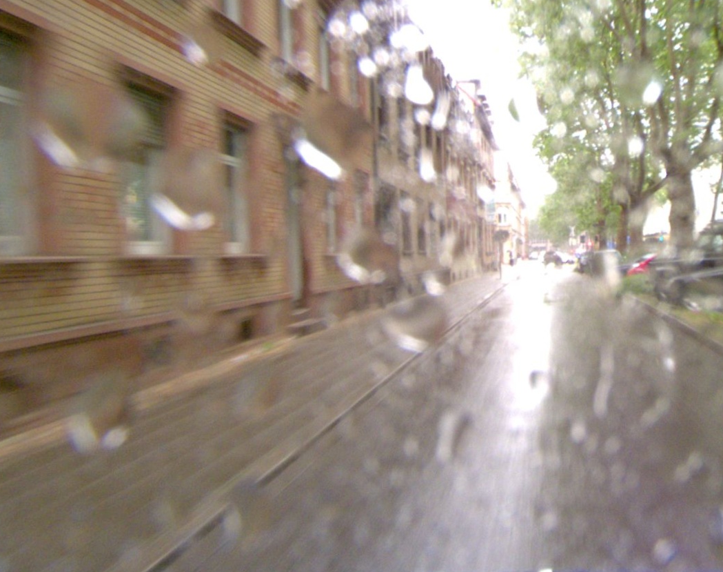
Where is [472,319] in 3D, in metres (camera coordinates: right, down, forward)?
(2.80, 0.81, 15.27)

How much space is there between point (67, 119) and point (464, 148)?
98.3 ft

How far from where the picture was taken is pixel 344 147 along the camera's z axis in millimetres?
14820

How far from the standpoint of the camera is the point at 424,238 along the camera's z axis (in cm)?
2356

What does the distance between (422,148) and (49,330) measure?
18.3 m

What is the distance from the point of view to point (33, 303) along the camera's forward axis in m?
6.56

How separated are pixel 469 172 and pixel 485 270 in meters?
8.72

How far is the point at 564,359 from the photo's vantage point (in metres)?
9.09

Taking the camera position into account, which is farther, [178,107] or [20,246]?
[178,107]

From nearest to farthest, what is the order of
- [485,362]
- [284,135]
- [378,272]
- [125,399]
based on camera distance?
[125,399] < [485,362] < [284,135] < [378,272]

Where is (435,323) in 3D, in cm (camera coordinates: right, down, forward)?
(178, 85, 1421)

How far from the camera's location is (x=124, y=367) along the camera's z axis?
7676 millimetres

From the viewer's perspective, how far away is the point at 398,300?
19.6 meters

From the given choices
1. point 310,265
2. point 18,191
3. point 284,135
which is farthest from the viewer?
point 310,265

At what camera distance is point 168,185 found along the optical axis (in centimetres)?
861

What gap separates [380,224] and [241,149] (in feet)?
23.1

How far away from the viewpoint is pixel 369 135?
16.7 meters

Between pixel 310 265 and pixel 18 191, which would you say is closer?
pixel 18 191

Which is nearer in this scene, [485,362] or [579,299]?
[485,362]

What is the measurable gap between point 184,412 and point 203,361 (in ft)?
5.78

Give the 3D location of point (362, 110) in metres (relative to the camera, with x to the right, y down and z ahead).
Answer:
(0.17, -4.48, 16.55)

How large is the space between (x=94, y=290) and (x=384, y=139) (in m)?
11.8

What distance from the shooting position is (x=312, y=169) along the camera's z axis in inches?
509
